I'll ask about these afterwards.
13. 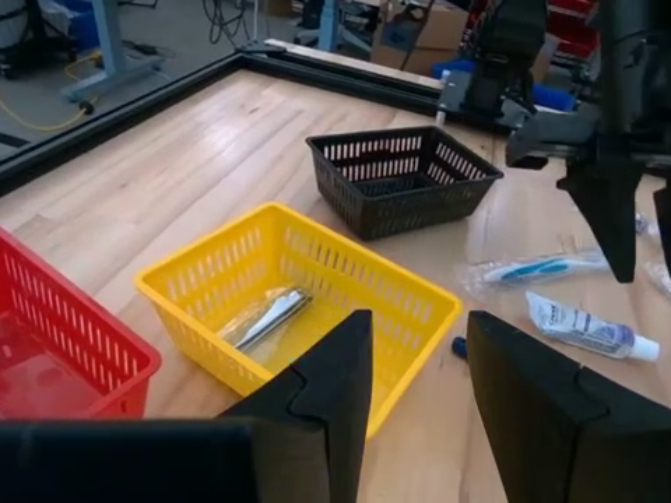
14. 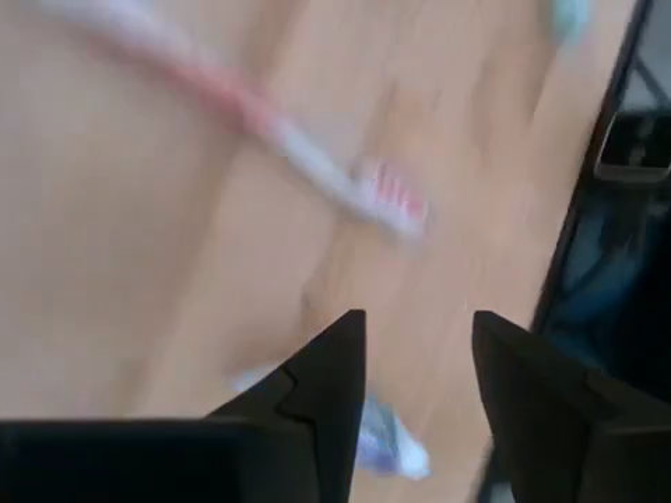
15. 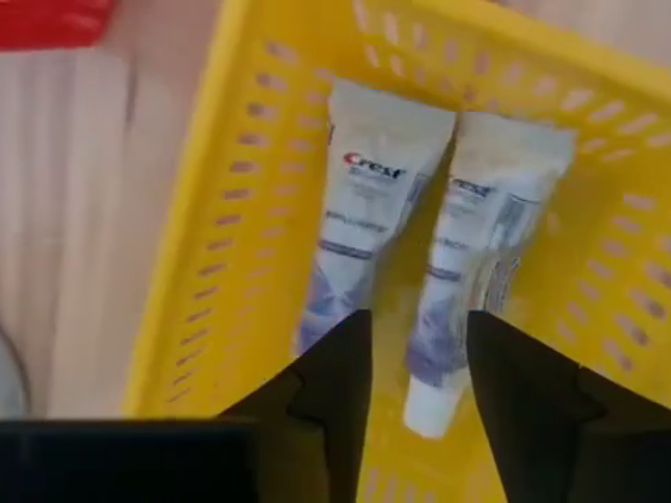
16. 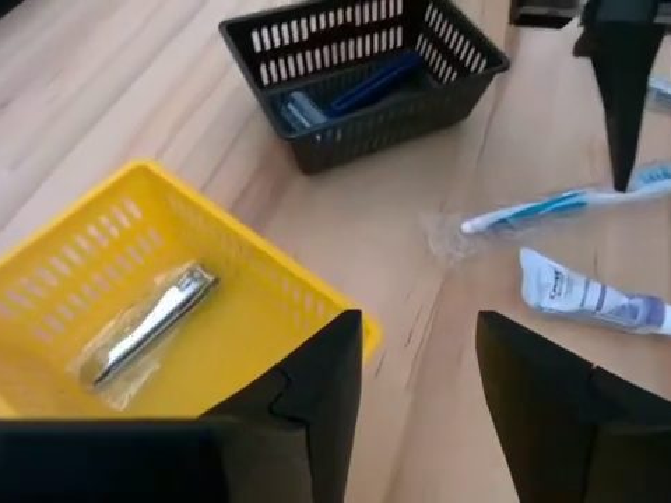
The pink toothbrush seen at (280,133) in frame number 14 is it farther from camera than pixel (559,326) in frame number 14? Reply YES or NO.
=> NO.
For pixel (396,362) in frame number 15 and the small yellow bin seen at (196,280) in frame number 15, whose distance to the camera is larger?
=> Pixel (396,362) in frame number 15 lies farther out.
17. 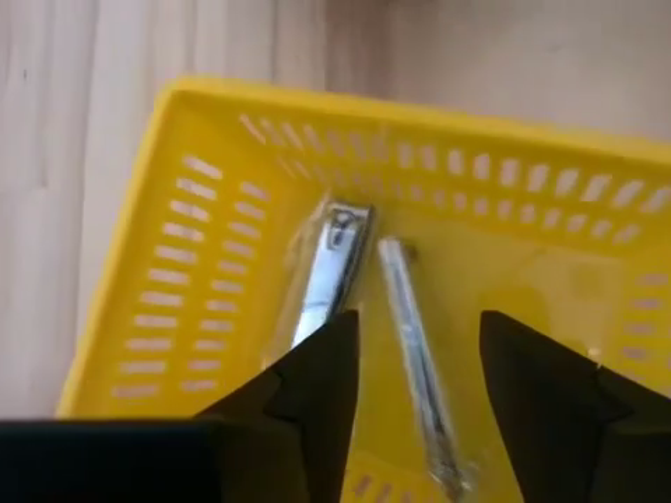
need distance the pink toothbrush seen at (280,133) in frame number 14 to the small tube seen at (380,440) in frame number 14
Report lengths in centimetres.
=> Straight line: 13 cm.
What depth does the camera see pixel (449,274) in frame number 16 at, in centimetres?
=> I'd estimate 26 cm.
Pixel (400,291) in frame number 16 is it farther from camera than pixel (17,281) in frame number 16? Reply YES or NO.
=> YES.
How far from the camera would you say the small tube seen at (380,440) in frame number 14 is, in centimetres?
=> Around 19 cm.
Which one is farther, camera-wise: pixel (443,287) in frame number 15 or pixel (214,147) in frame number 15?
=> Pixel (443,287) in frame number 15 is farther.
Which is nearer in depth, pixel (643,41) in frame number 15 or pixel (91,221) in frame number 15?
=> Pixel (643,41) in frame number 15 sits closer.
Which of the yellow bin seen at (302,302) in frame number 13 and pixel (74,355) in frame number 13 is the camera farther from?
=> The farther one is the yellow bin seen at (302,302) in frame number 13.
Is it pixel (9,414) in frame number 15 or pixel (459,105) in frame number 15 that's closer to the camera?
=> Pixel (459,105) in frame number 15 is in front.
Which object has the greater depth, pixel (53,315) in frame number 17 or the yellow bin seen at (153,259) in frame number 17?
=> That's pixel (53,315) in frame number 17.
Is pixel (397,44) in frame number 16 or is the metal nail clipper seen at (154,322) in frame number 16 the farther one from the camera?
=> Looks like pixel (397,44) in frame number 16.
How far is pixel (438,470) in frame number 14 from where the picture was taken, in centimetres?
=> I'd estimate 24 cm.
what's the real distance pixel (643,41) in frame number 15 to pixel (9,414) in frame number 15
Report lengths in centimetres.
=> I get 26 cm.
